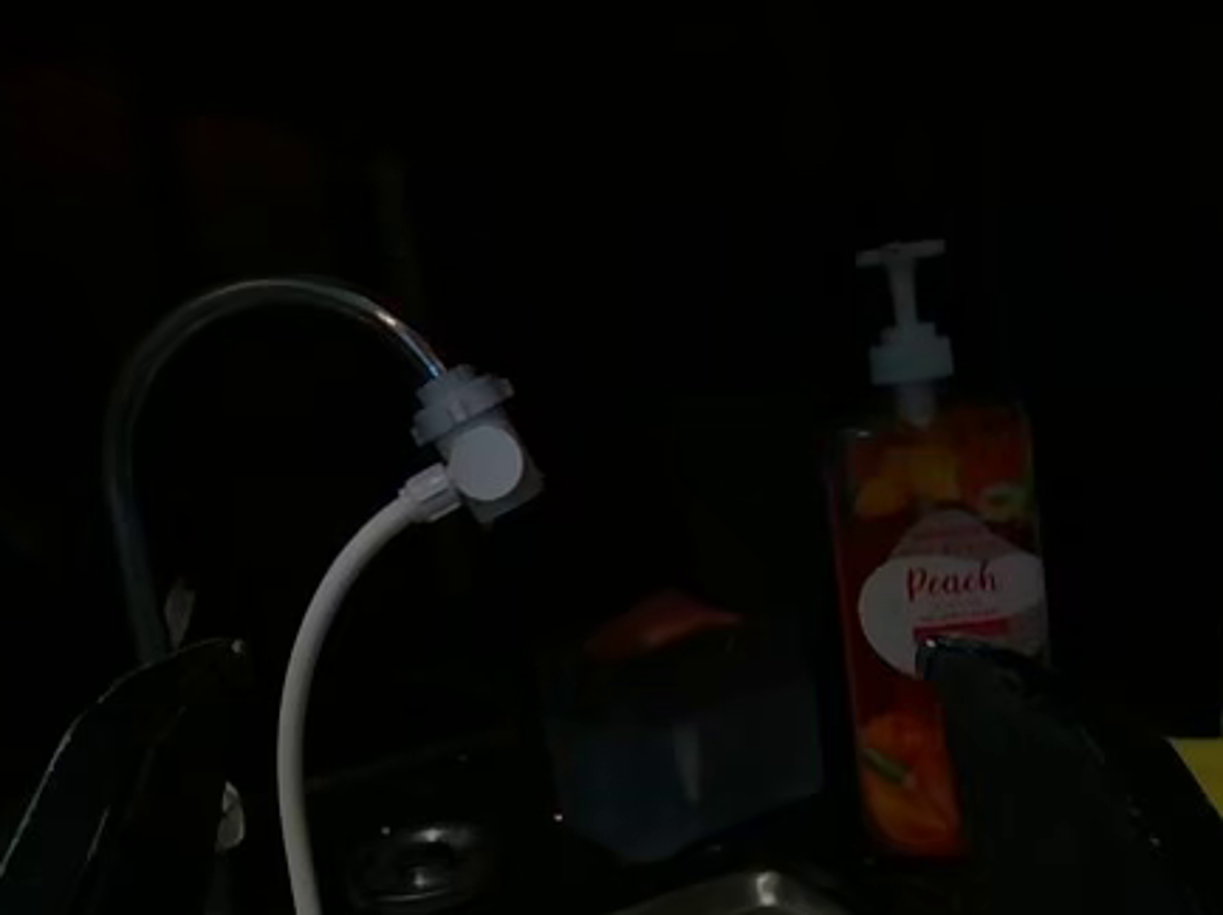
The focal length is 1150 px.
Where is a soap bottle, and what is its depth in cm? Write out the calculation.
Position in the image: (936, 537)
Edge pixels: (838, 557), (1035, 538)
Size in the image = √((1035 - 838)² + (557 - 538)²) = 198 px
True size ≈ 7.8 cm
Depth = focal length × true size / size in the image = 1150 × 7.8 / 198 = 45.3 cm
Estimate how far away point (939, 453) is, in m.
0.468
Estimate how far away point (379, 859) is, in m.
0.554
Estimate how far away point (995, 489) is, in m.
0.465
